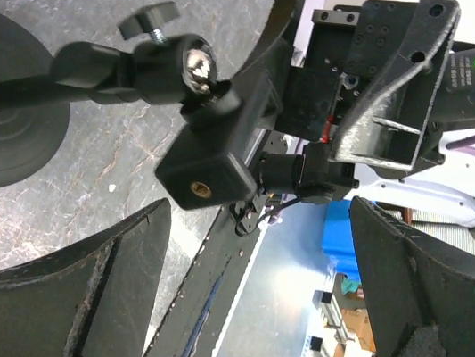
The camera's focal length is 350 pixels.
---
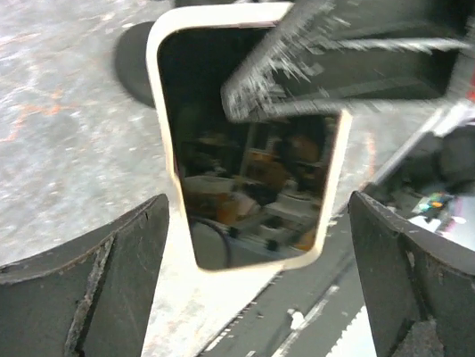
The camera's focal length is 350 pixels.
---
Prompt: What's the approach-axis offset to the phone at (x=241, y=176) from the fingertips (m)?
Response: 0.015 m more.

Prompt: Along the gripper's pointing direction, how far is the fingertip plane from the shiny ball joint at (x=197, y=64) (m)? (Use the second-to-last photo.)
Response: Looks like 0.033 m.

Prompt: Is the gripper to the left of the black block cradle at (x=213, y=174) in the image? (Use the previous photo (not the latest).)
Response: no

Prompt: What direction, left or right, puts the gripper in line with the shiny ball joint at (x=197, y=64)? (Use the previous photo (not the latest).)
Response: Confirmed: left.

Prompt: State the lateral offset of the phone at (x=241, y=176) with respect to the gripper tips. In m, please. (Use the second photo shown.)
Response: Estimate: 0.009 m to the left.

